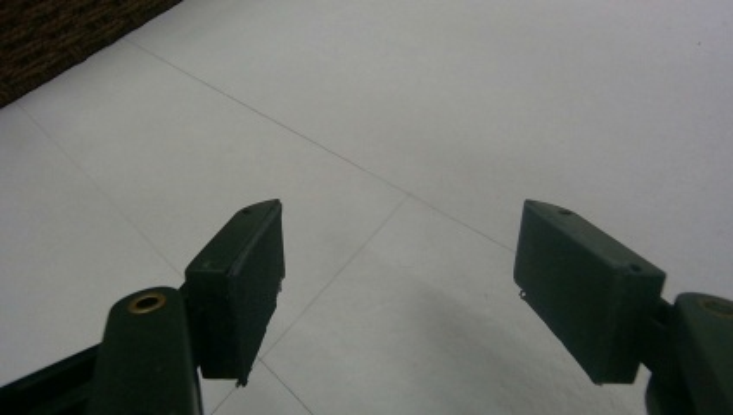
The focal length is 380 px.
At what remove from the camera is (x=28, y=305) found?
6.77 inches

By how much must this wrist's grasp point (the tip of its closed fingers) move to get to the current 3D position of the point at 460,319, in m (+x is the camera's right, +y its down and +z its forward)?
(0.026, 0.035, 0.025)

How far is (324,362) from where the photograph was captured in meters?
0.136

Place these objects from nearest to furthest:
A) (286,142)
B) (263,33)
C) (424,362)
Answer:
(424,362) < (286,142) < (263,33)

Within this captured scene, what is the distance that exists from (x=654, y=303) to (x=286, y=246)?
13.5 cm

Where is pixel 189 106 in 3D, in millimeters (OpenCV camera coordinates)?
(-113, -64, 240)

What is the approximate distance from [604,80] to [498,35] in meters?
0.068

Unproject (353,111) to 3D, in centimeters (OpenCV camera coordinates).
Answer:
(-0.7, -5.4, 21.2)

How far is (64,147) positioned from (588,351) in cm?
29.4

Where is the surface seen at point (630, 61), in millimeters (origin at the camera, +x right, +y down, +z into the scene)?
(141, -78, 199)

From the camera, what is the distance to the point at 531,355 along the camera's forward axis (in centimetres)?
12.7

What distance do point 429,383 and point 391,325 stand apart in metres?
0.024

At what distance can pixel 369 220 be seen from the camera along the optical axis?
0.553 feet

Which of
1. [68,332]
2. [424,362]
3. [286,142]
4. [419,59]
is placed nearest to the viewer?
[424,362]

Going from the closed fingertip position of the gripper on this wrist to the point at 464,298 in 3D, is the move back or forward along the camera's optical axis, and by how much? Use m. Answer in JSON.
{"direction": "forward", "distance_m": 0.029}

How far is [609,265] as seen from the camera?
0.065 meters

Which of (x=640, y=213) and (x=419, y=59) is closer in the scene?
(x=640, y=213)

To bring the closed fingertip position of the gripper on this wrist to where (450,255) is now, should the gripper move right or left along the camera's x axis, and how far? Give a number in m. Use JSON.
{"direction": "right", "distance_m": 0.025}

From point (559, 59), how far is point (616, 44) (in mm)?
33

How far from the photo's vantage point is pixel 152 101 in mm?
250

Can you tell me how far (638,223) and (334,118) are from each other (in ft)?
0.497

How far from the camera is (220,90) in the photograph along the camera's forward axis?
0.245 metres

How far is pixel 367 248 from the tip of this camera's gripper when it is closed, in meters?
0.050

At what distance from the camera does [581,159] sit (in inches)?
6.63

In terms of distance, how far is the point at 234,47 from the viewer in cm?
27.3

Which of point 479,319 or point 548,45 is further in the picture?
point 548,45
